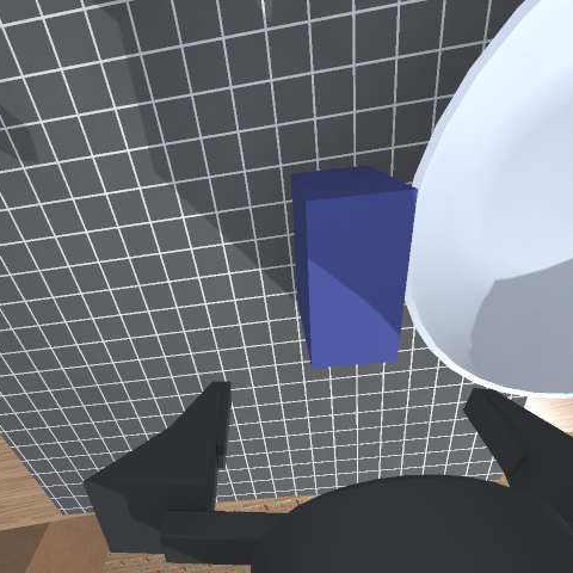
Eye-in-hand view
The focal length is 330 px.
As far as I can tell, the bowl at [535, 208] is 14.2 cm from the camera.
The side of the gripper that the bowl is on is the right.
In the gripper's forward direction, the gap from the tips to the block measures 1.0 cm.
